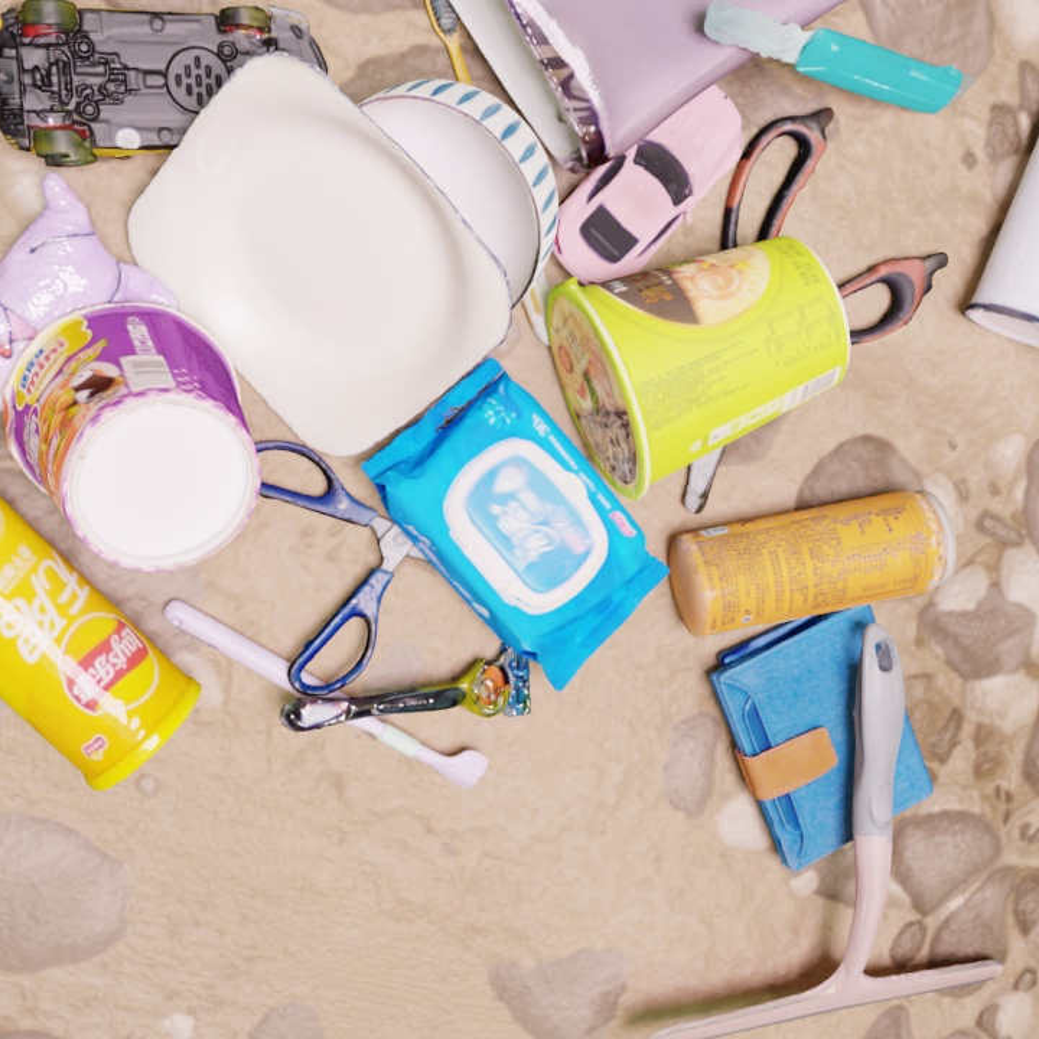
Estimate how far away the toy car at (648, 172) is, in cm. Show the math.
Edges: (727, 96), (568, 273)
Physical size across the line of sight ≈ 12.2 cm
Size in pixels = √((727 − 568)² + (273 − 96)²) = 238 px
Focal length ≈ 1320 px
Depth = focal length × physical size / size in pixels = 1320 × 12.2 / 238 = 67.7 cm
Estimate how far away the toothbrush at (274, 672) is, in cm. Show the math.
Edges: (162, 613), (481, 775)
Physical size across the line of sight ≈ 18.8 cm
Size in pixels = √((481 − 162)² + (775 − 613)²) = 358 px
Depth = focal length × physical size / size in pixels = 1320 × 18.8 / 358 = 69.3 cm
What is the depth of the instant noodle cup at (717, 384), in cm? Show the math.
Edges: (567, 411), (832, 279)
Physical size across the line of sight ≈ 14.6 cm
Size in pixels = √((832 − 567)² + (411 − 279)²) = 296 px
Depth = focal length × physical size / size in pixels = 1320 × 14.6 / 296 = 65.1 cm
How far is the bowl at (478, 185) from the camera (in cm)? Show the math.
Edges: (376, 93), (529, 289)
Physical size across the line of sight ≈ 11.9 cm
Size in pixels = √((529 − 376)² + (289 − 93)²) = 249 px
Depth = focal length × physical size / size in pixels = 1320 × 11.9 / 249 = 63.1 cm
